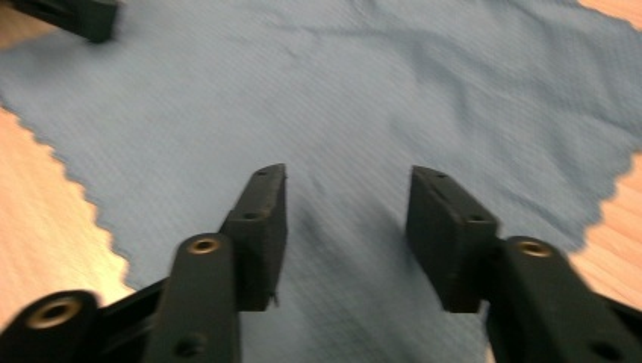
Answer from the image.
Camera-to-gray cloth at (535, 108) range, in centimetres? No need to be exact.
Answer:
14
